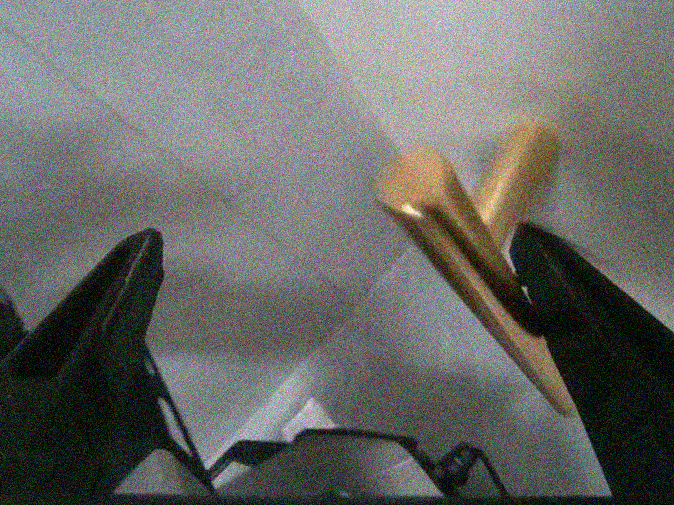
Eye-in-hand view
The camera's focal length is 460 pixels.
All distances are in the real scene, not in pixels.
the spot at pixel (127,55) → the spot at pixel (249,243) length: 28.9 centimeters
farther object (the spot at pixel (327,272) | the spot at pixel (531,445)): the spot at pixel (327,272)
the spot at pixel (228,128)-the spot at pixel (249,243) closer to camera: the spot at pixel (228,128)
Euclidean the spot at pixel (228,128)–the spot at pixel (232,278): 24.3 centimeters
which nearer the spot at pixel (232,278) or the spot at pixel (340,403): the spot at pixel (232,278)
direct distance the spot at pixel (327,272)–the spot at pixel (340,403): 25.6 centimeters
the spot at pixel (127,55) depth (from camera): 43.7 centimeters
